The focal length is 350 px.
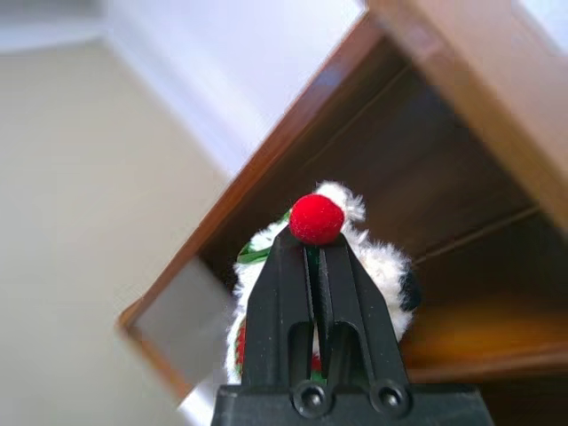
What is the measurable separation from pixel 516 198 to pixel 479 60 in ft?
0.41

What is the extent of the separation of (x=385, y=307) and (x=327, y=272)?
0.047ft

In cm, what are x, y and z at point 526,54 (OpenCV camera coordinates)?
(10.9, -7.0, 15.3)

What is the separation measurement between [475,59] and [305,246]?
0.11 meters

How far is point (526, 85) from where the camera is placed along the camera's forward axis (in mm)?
140

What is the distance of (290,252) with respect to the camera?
87mm

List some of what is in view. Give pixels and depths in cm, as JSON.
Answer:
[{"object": "red pompom", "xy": [318, 219], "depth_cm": 8.9}]

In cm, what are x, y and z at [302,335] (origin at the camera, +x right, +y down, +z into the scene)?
(0.5, 2.5, 7.1)

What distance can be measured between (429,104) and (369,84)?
1.52 inches

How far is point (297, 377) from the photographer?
2.66 inches

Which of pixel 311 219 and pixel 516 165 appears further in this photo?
pixel 516 165

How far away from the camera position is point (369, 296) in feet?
0.25

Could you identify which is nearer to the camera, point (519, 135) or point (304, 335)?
point (304, 335)

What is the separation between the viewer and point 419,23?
137mm

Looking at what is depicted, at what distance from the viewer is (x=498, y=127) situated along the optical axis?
131 millimetres

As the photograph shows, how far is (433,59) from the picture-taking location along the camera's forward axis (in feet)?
0.46

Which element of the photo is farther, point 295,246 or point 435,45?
point 435,45

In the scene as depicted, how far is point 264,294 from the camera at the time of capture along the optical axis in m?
0.08
